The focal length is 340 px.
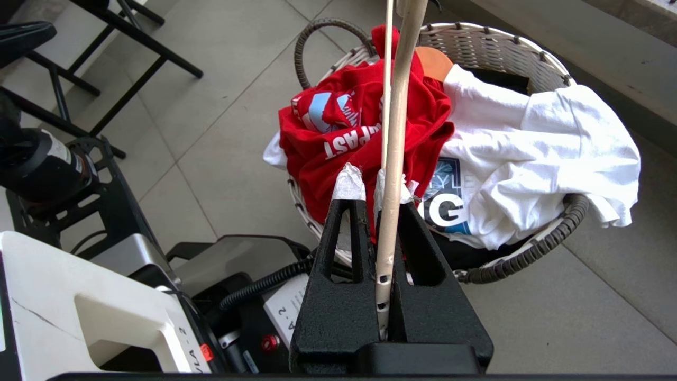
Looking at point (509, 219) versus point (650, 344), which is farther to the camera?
point (650, 344)

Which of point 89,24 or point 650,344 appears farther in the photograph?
point 89,24

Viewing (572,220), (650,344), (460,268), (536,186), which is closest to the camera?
(572,220)

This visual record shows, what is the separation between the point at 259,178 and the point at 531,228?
72.3 cm

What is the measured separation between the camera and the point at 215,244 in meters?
0.643

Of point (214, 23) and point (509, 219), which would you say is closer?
point (509, 219)

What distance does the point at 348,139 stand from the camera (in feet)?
1.181

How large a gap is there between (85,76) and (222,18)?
2.253 feet

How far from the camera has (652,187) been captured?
58.9cm

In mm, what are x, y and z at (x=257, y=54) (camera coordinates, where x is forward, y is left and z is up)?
(1051, 254, 418)

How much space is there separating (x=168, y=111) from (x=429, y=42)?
3.184 feet

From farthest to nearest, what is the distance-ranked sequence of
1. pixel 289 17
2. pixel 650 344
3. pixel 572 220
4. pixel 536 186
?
1. pixel 289 17
2. pixel 650 344
3. pixel 536 186
4. pixel 572 220

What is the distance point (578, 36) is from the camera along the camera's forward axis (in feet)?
1.800

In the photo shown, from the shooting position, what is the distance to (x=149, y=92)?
121.5 cm

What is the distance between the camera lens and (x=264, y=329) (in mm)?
545

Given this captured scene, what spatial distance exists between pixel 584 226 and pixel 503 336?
0.248m

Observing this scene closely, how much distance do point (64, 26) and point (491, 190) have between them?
143.4 cm

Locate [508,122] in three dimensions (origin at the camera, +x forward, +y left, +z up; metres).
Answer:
(0.386, -0.189, 0.077)

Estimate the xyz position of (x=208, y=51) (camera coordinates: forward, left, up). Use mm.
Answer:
(1145, 442, 467)

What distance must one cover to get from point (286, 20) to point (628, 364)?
1.124 metres

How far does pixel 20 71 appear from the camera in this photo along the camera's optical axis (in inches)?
45.74

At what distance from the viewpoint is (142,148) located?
45.51 inches

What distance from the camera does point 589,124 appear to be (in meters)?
0.331
